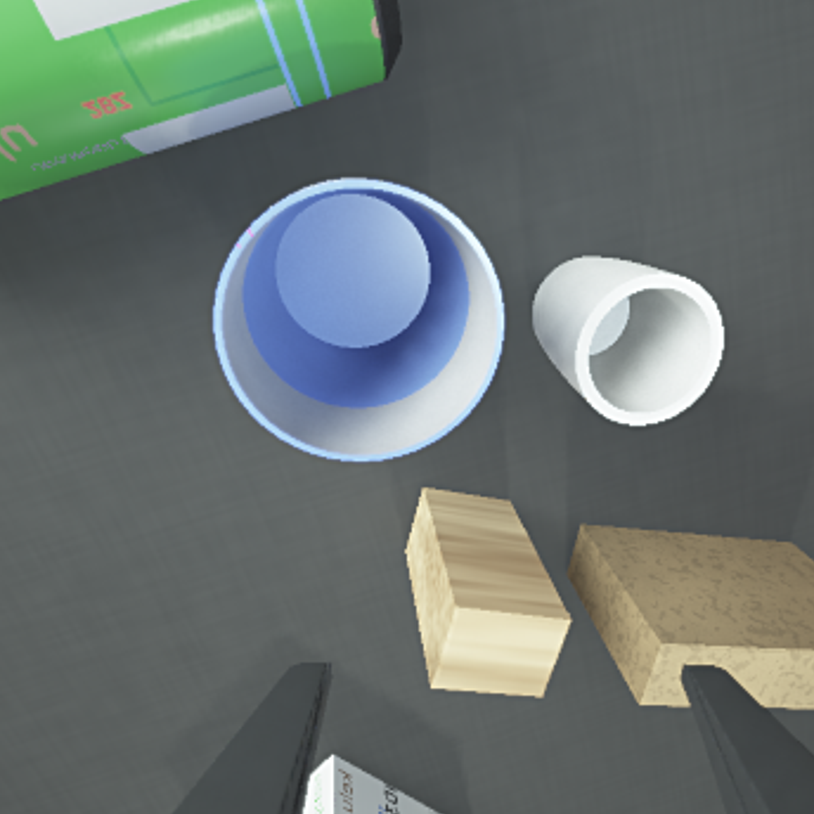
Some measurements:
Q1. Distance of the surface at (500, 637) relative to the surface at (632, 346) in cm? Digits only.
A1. 8.6

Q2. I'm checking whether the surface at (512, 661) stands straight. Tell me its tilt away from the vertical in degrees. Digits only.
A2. 90

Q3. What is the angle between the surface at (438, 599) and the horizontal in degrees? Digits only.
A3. 90

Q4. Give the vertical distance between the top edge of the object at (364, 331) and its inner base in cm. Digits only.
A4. 6.1

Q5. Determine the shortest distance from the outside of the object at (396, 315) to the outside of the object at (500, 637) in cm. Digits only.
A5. 4.2

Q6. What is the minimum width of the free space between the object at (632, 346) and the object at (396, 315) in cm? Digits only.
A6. 2.4

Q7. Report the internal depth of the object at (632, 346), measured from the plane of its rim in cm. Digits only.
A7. 4.1

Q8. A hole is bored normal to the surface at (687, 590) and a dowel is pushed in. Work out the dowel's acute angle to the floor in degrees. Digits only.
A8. 0

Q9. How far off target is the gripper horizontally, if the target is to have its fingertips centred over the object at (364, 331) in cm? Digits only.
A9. 6.6

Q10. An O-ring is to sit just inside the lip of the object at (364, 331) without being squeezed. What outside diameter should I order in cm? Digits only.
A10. 4.7

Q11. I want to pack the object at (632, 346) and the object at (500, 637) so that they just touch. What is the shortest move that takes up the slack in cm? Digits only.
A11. 4.5

